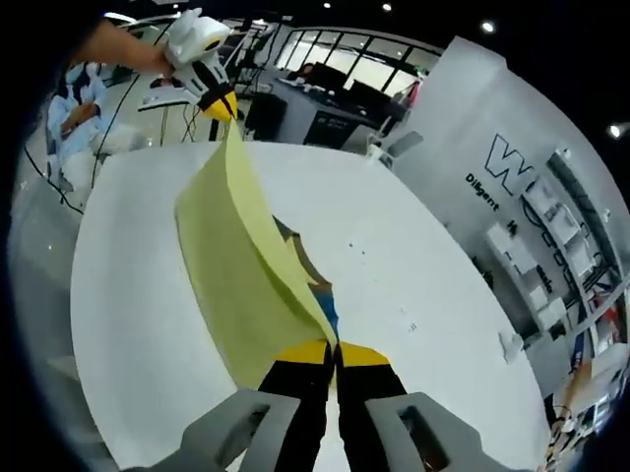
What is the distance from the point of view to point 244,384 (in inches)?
7.74

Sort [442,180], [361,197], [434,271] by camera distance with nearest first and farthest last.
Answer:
[434,271] → [361,197] → [442,180]

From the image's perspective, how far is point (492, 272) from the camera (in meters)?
1.826

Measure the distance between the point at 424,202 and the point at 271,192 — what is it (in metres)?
2.423

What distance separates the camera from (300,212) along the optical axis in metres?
0.467

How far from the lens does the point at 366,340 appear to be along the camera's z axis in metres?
0.325

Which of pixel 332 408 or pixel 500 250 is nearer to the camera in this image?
pixel 332 408

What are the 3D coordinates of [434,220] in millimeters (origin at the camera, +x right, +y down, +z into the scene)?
(470, -109, 826)

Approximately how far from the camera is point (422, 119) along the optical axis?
77.24 inches

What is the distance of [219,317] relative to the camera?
225 millimetres

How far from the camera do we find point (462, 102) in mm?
1545

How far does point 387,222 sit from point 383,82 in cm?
363.7

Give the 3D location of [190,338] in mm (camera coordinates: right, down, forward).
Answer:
(-180, 122, 211)

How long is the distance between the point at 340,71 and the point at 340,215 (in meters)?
2.839

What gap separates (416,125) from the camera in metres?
2.041

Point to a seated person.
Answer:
(69, 108)

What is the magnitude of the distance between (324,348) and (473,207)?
2.581m

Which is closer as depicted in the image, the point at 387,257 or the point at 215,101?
the point at 215,101
